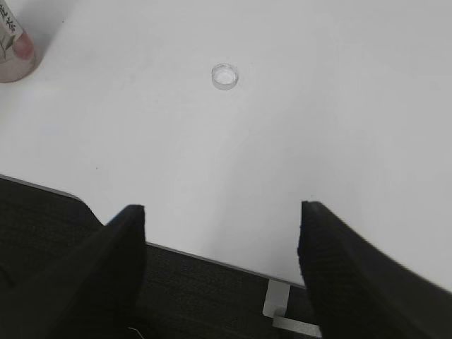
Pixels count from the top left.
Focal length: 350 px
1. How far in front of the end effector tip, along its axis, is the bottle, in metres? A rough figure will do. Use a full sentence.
Counting only the direction the gripper points, the bottle is ahead of the jaw tips by 0.30 m.
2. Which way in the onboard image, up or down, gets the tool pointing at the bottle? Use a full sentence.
In image space, the end effector points at the bottle after moving up.
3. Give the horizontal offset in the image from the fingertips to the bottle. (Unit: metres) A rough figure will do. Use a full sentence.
The sideways correction needed to align the end effector with the bottle is 0.22 m left.
